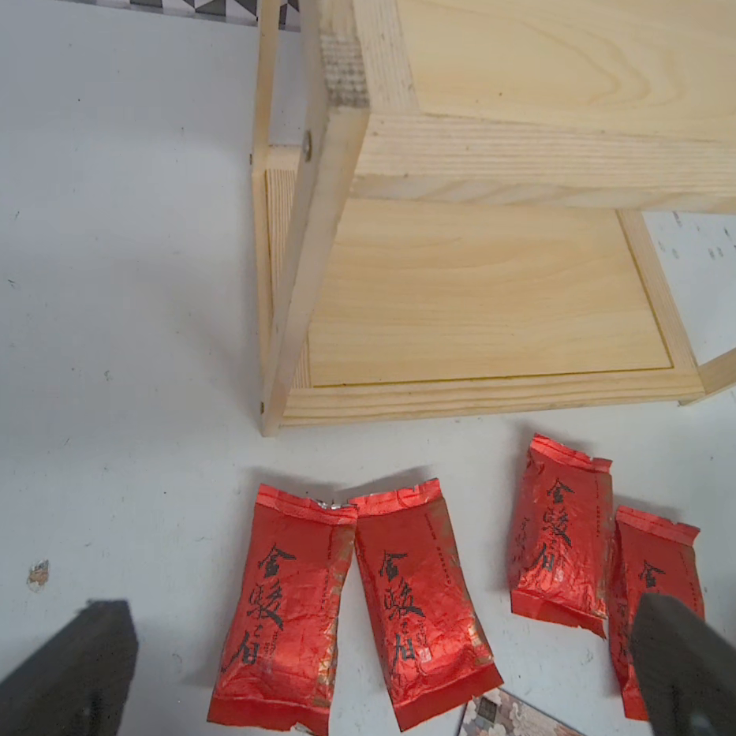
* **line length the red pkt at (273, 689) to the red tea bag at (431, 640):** 3.1 inches
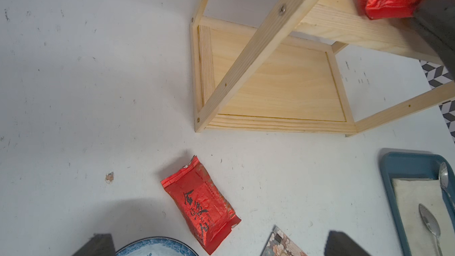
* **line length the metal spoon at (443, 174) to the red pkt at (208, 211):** 21.4 inches
